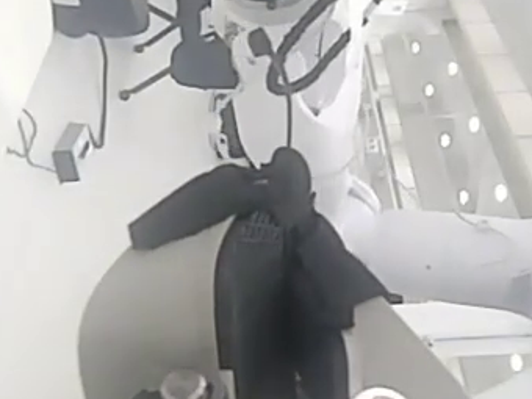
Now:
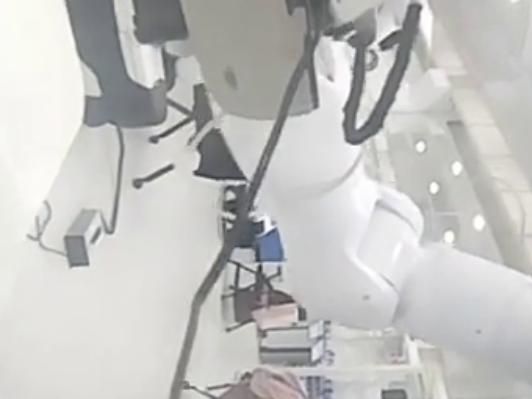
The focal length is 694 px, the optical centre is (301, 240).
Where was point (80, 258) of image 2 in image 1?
[70, 174]
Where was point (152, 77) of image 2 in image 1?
out of view
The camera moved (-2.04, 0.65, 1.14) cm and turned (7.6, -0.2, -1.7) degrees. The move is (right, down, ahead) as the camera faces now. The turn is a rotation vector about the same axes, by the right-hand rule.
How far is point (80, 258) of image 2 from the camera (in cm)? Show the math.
Match in image 1: (70, 174)
Lens distortion: small
Corrected for the turn = (70, 174) rotated by (-7.6, 0.2, 1.7) degrees = (74, 260)
Disparity in x = 74 − 80 = -6 px, too small to triangulate
Depth by eye ≈ 245.7 cm
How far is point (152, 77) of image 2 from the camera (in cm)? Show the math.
Match in image 1: out of view, so can't triangulate
Depth by eye ≈ 245.7 cm
